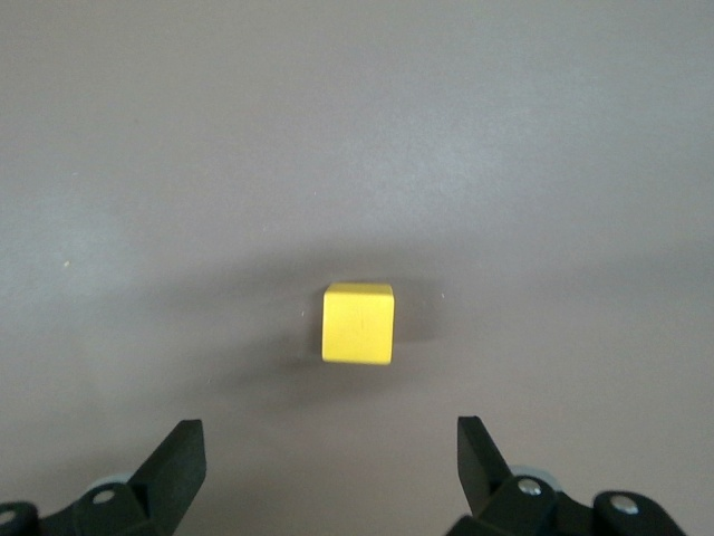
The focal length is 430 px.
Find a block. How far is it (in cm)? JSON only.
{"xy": [359, 325], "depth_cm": 31.3}
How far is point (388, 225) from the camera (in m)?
0.345
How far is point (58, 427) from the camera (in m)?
0.374
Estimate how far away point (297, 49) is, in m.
0.331
